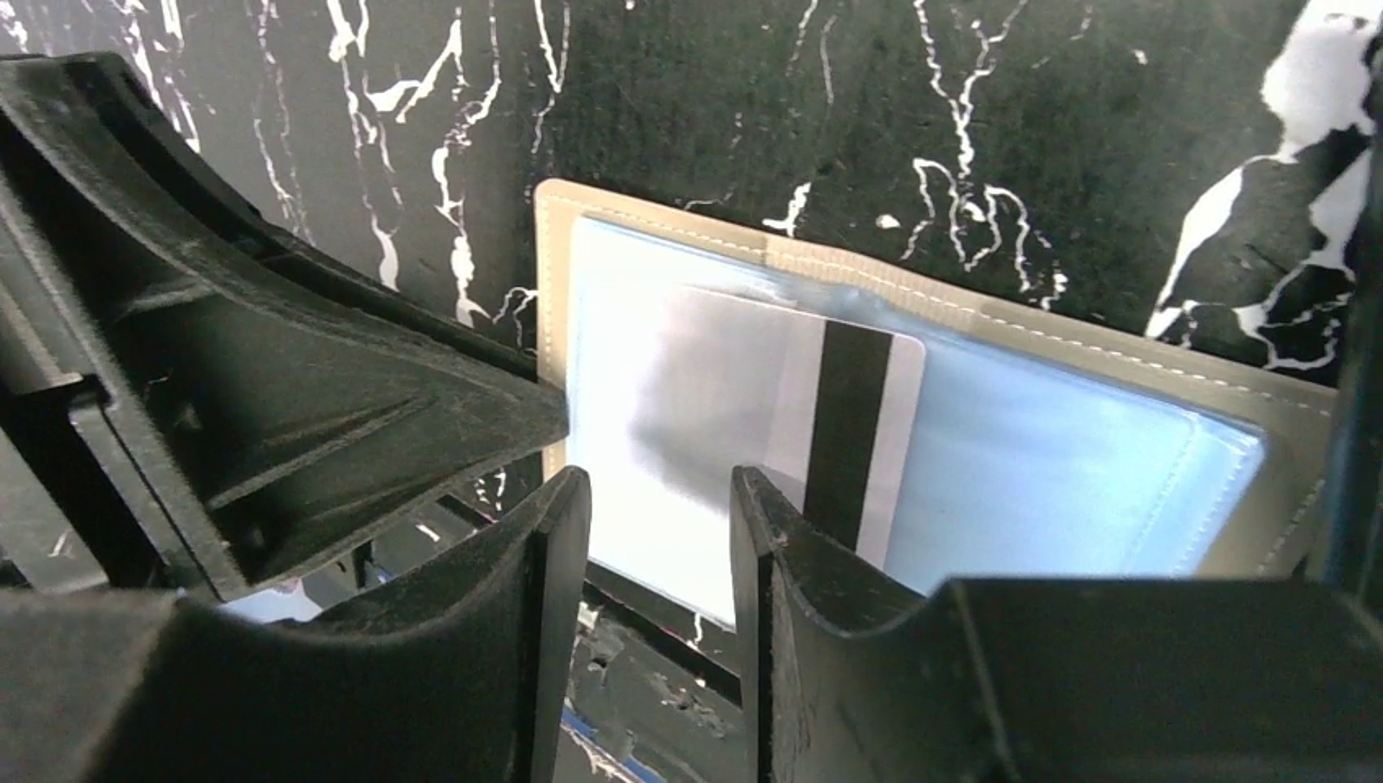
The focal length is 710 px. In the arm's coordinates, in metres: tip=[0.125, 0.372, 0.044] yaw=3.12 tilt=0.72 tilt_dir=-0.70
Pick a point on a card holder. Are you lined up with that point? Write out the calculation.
Card holder: at (1116, 455)
Going straight down, the gripper lands at: (713, 438)
Gap right in the picture ≈ 0.080 m
Gap up in the picture ≈ 0.018 m (measured parallel to the ground, though from here the point appears below the landing spot)
Picture right, in the arm's axes = (cos(yaw), sin(yaw)) = (cos(3.12), sin(3.12)) = (-1.000, 0.022)
Picture up, in the arm's axes = (-sin(yaw), cos(yaw)) = (-0.022, -1.000)
Move = gap right × picture right + gap up × picture up = 0.080 × (-1.000, 0.022) + 0.018 × (-0.022, -1.000) = (-0.080, -0.016) m
Target = tip + move = (0.125, 0.372) + (-0.080, -0.016) = (0.045, 0.356) m
Distance to move = √((-0.080)² + (-0.016)²) = 0.082 m
Lined up (within 0.02 m)? 0.082 ≥ 0.02, so no
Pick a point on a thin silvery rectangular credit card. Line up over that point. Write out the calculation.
Thin silvery rectangular credit card: at (728, 382)
Going straight down, the gripper lands at: (713, 438)
Gap right in the picture ≈ 0.003 m
Gap up in the picture ≈ 0.015 m
Picture right, in the arm's axes = (cos(yaw), sin(yaw)) = (cos(3.12), sin(3.12)) = (-1.000, 0.022)
Picture up, in the arm's axes = (-sin(yaw), cos(yaw)) = (-0.022, -1.000)
Move = gap right × picture right + gap up × picture up = 0.003 × (-1.000, 0.022) + 0.015 × (-0.022, -1.000) = (-0.003, -0.015) m
Target = tip + move = (0.125, 0.372) + (-0.003, -0.015) = (0.122, 0.357) m
Distance to move = √((-0.003)² + (-0.015)²) = 0.015 m
Already lined up (within 0.02 m)? 0.015 < 0.02, so yes
